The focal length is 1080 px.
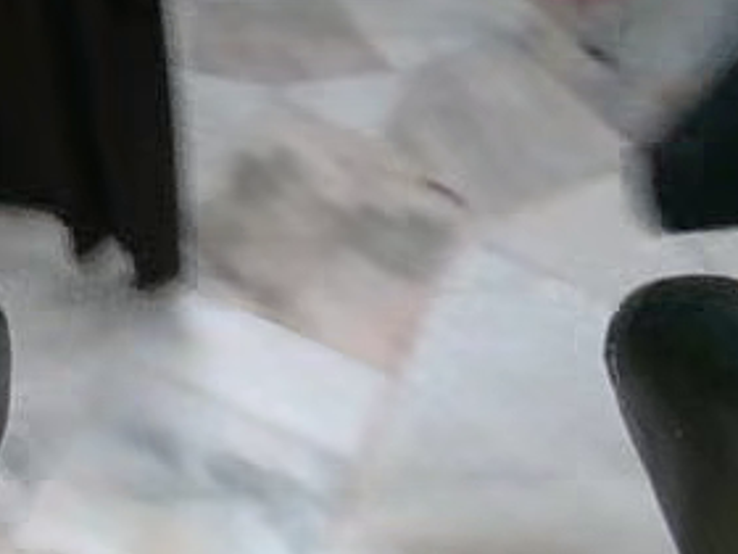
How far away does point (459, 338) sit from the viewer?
110.1 centimetres

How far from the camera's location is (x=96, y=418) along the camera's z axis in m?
1.019

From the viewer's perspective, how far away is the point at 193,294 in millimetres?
1145

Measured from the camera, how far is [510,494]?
96.9 cm

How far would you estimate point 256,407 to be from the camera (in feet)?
3.380

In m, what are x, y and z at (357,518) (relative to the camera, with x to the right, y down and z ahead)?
(-0.011, 0.213, 0.946)

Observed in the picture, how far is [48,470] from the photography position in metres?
0.972

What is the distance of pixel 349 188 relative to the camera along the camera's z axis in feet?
4.172

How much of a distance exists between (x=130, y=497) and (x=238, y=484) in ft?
0.326

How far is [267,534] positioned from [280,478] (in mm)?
58

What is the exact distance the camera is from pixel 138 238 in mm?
980

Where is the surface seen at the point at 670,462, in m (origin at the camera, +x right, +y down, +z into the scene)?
(0.026, 0.016, 0.096)

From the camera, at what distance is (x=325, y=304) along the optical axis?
113.3cm

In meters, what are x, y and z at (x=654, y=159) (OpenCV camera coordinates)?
(0.144, -0.059, 0.556)
